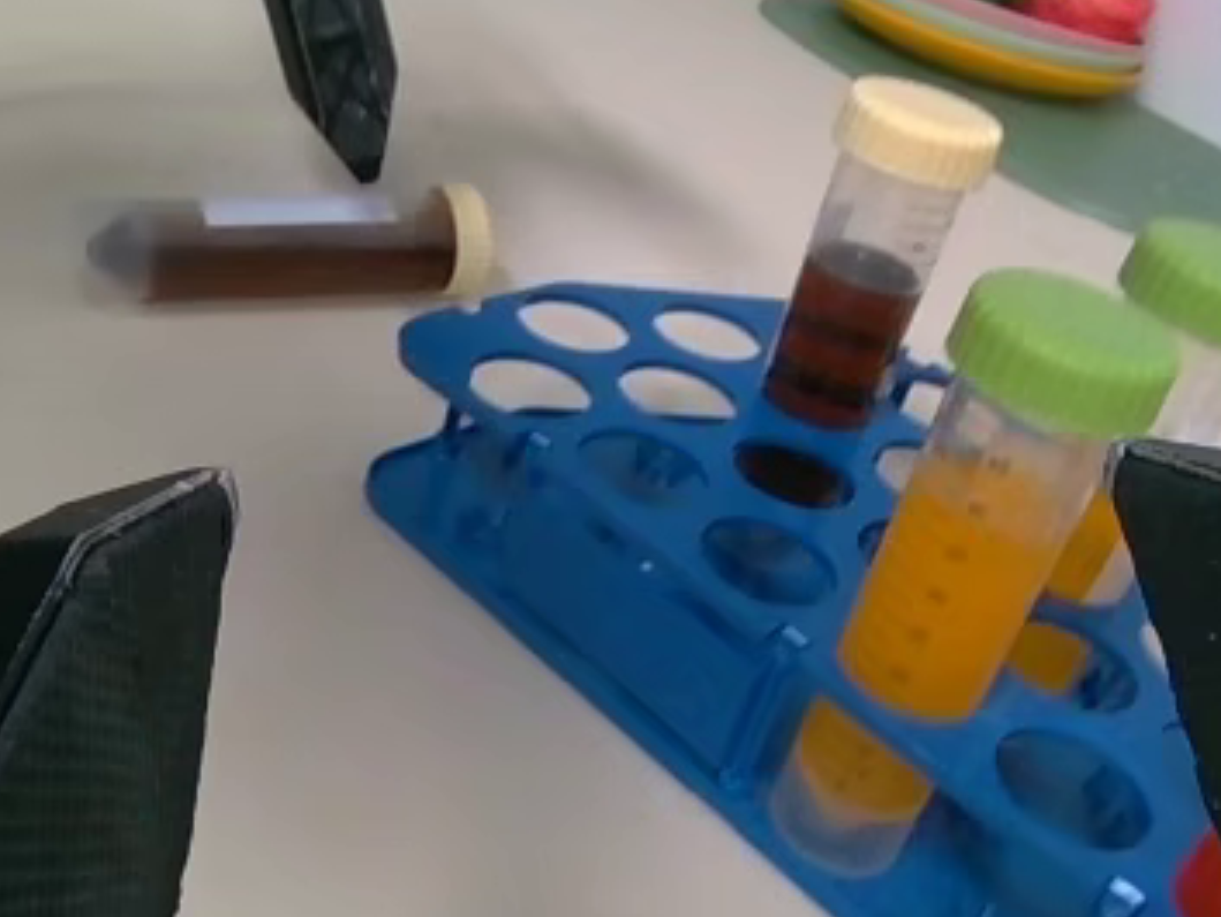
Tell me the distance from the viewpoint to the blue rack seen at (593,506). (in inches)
The blue rack seen at (593,506) sits about 10.9 inches away.

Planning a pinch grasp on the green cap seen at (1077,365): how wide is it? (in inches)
1.3 inches, roughly.

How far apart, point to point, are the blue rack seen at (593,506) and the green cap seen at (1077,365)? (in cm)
Approximately 10.1 centimetres.

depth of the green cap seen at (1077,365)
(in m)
About 0.212 metres.

